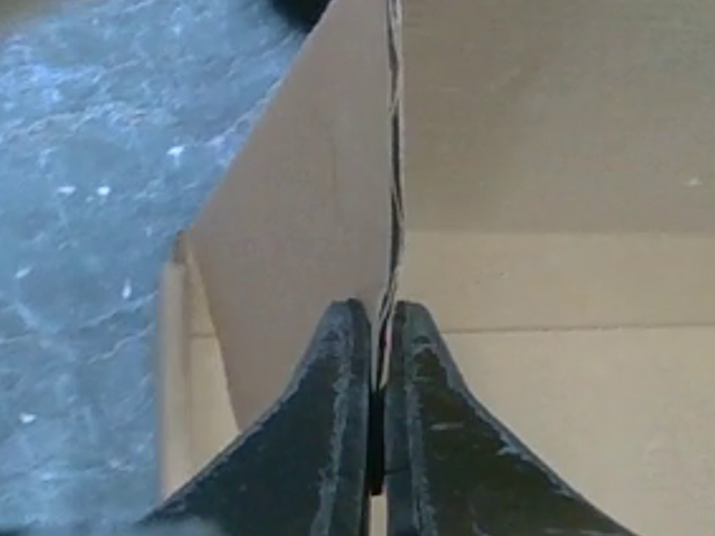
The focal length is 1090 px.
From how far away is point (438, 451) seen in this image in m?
0.095

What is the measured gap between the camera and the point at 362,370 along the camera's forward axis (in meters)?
0.120

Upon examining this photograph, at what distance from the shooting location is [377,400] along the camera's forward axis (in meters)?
0.112

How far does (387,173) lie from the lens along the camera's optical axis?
0.455 feet

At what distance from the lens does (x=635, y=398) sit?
350mm

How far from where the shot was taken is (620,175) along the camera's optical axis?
235 millimetres

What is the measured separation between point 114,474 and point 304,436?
0.742ft

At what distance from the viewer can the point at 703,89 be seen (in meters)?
0.180

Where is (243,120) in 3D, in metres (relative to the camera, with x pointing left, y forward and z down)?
(0.037, 0.356, -0.049)

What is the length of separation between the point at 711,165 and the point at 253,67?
0.580 feet

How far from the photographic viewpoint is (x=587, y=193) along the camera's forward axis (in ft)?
0.821

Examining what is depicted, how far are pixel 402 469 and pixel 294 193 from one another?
0.317 ft

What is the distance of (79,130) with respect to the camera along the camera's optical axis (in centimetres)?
33.9

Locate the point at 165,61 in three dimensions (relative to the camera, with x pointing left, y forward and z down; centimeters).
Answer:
(6.2, 35.3, -6.7)

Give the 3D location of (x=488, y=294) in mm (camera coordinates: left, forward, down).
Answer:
(-39, 318, 7)
